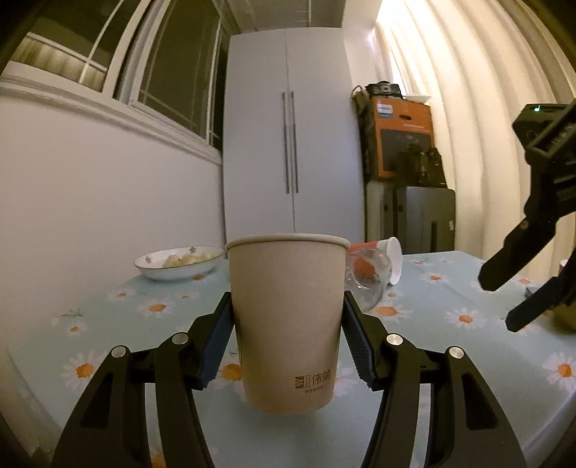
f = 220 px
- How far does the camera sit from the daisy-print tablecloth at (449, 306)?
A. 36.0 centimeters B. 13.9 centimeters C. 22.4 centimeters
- C.
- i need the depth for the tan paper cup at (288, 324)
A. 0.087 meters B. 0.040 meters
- A.
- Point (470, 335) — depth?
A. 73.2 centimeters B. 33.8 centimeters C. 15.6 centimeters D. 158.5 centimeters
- C.
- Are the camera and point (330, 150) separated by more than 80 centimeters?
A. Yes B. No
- A.
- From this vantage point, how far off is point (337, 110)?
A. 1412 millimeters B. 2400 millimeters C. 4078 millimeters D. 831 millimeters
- A.
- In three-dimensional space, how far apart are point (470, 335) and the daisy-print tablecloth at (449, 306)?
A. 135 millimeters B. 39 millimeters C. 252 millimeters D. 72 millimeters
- D.
